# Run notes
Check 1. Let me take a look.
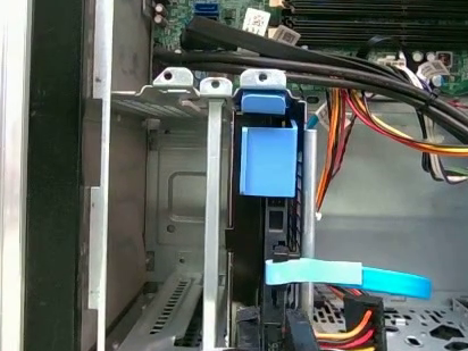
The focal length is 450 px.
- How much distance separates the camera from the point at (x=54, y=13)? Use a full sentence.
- The point at (x=54, y=13) appears at a camera distance of 0.155 meters.
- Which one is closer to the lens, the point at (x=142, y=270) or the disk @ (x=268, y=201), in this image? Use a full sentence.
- Of the point at (x=142, y=270) and the disk @ (x=268, y=201), the shallower in depth is the disk @ (x=268, y=201).
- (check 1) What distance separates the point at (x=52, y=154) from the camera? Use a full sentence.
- The scene depth at the point at (x=52, y=154) is 0.158 meters.
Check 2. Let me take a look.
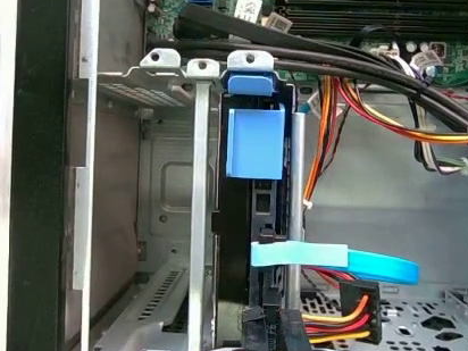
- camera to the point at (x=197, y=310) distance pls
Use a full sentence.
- The distance from the camera to the point at (x=197, y=310) is 0.178 meters.
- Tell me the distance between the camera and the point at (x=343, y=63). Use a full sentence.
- The depth of the point at (x=343, y=63) is 0.237 meters.
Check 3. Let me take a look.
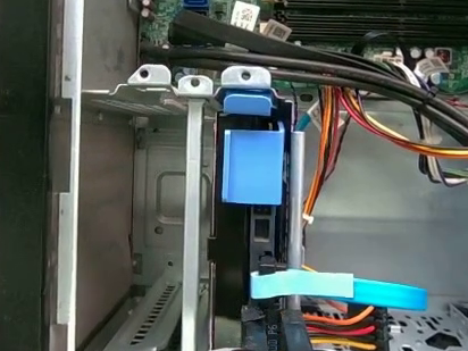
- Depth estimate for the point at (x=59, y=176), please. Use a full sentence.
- The distance between the lens and the point at (x=59, y=176) is 0.153 meters.
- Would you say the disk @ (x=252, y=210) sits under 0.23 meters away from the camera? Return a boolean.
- True
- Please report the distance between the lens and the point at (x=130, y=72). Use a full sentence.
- The distance between the lens and the point at (x=130, y=72) is 0.284 meters.
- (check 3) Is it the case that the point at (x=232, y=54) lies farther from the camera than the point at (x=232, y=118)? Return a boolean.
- True
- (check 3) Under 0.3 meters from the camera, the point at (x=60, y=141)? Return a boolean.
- True
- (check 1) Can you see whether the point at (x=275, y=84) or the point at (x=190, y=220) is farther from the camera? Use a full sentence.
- Comparing how far the point at (x=275, y=84) and the point at (x=190, y=220) are from the camera, the farther is the point at (x=190, y=220).
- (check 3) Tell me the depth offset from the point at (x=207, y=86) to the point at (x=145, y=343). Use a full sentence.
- The depth gap between the point at (x=207, y=86) and the farther point at (x=145, y=343) is 0.058 meters.
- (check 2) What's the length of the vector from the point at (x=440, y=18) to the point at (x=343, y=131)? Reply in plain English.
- Straight-line distance, the point at (x=440, y=18) to the point at (x=343, y=131): 0.100 meters.
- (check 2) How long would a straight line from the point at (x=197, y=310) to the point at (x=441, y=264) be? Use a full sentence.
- The 3D distance between the point at (x=197, y=310) and the point at (x=441, y=264) comes to 0.219 meters.
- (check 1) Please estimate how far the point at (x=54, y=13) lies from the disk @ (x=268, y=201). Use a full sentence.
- A straight line from the point at (x=54, y=13) to the disk @ (x=268, y=201) would be 0.104 meters long.
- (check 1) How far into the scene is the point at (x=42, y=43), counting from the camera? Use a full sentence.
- From the lens, the point at (x=42, y=43) is about 0.156 meters away.
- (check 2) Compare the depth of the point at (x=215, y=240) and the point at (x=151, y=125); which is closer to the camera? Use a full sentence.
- Weighing the point at (x=215, y=240) against the point at (x=151, y=125) for camera distance, the nearer is the point at (x=215, y=240).
